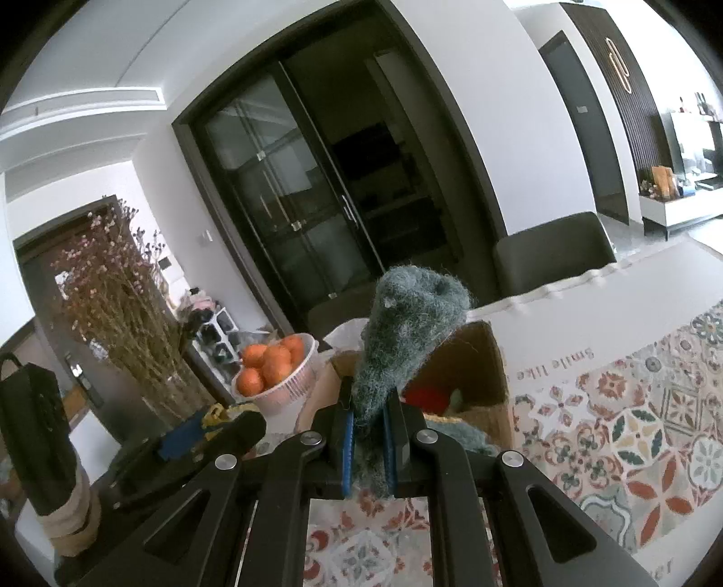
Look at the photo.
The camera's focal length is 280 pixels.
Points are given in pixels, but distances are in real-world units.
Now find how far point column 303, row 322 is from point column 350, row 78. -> It's about 64.9 in.
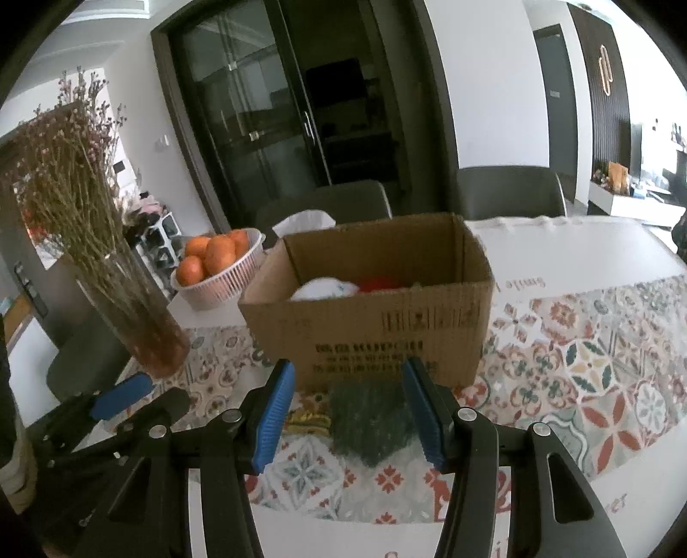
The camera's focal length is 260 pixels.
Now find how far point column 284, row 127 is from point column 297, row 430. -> It's about 59.9 in.
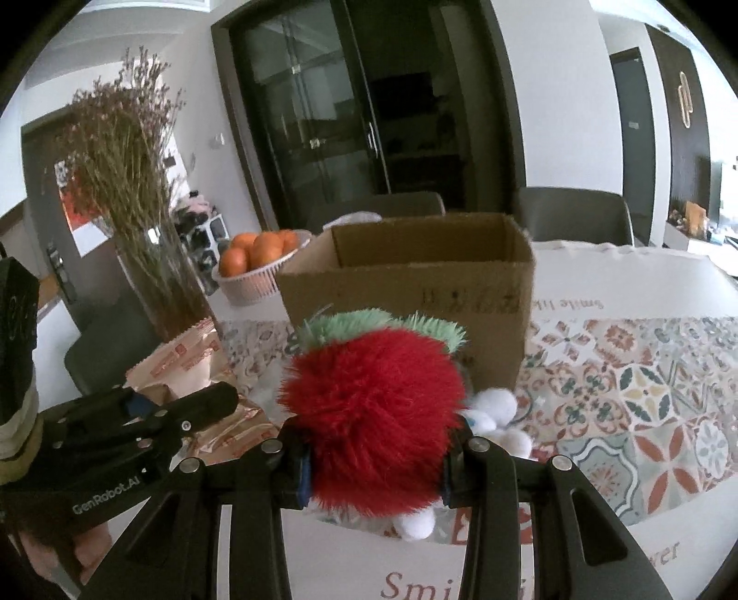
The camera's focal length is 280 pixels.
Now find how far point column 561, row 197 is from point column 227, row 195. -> It's about 72.7 in.
